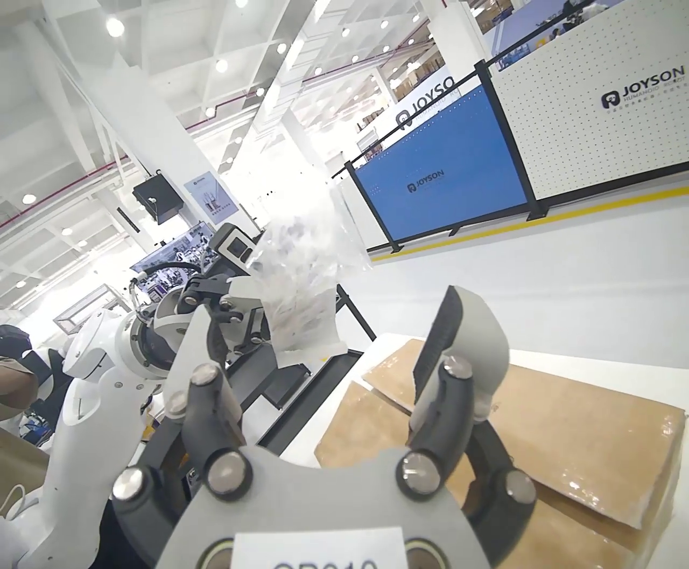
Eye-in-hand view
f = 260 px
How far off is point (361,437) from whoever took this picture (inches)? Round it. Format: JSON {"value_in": 12}
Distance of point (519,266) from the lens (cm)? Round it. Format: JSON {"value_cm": 160}
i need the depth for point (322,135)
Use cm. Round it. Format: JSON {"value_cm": 546}
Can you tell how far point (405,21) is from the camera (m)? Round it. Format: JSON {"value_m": 4.03}
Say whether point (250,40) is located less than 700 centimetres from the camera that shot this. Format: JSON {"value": true}
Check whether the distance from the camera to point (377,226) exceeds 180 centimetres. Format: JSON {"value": true}
